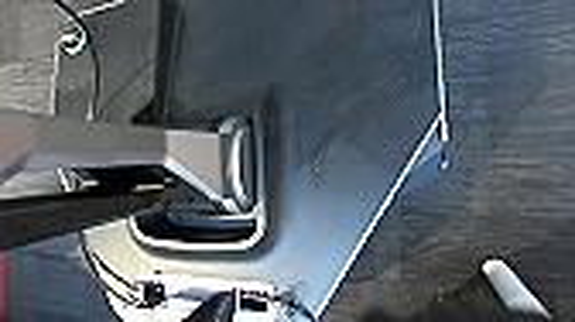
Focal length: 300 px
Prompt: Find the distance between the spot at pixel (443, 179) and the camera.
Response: 628 millimeters

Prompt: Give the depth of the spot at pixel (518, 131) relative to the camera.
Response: 587 millimeters

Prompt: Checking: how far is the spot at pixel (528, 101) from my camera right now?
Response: 581 millimeters

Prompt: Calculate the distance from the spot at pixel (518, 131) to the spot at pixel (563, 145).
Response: 77 millimeters

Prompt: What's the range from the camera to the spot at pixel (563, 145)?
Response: 566 millimeters

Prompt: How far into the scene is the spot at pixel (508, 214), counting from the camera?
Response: 595 millimeters

